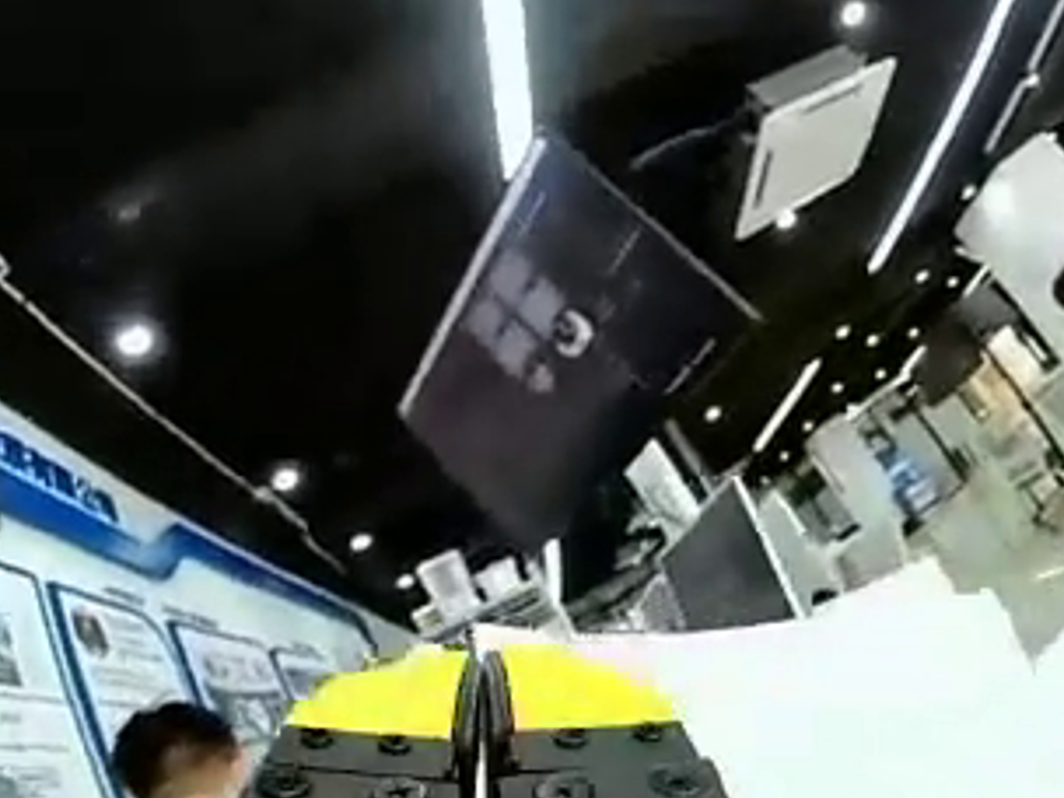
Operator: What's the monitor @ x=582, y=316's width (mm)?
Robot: 350 mm.
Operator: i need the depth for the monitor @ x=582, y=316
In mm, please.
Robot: 951 mm.
